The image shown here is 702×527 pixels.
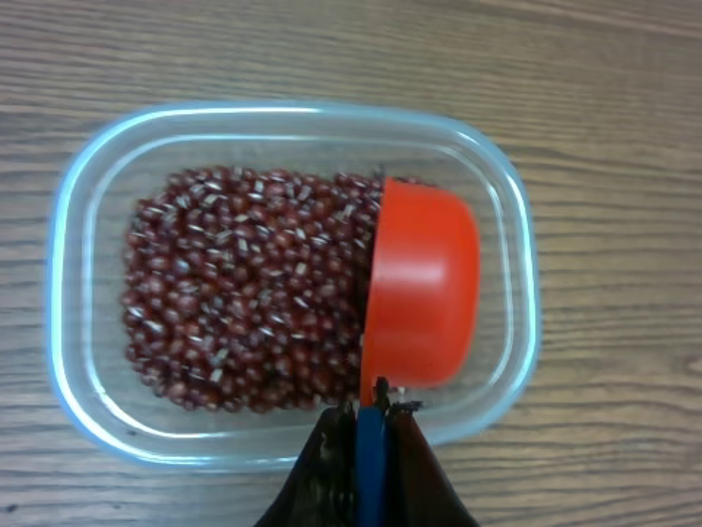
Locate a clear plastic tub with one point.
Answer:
[72,220]

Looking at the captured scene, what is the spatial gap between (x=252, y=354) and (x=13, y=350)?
4.24 inches

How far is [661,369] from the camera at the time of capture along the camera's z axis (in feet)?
0.833

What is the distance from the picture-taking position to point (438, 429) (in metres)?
0.156

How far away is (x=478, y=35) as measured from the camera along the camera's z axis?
10.28 inches

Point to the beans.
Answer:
(233, 286)

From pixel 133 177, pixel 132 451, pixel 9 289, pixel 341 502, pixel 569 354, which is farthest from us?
pixel 569 354

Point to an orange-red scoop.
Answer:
[423, 300]

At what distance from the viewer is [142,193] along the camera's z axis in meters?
0.173

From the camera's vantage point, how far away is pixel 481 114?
0.255 m

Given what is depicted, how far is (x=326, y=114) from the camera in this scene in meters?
0.161

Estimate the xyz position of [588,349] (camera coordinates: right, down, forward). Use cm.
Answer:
(12.9, 4.6, 24.8)

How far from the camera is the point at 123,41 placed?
22.8 cm

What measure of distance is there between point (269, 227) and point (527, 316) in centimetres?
10.0

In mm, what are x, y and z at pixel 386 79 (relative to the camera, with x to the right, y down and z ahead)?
(19, -96, 248)

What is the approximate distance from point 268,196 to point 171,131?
4.3 centimetres

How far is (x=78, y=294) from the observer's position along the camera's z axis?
5.74 inches

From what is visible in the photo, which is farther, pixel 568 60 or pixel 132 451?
pixel 568 60

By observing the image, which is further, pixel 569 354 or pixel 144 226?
pixel 569 354

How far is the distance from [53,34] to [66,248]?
13.8cm
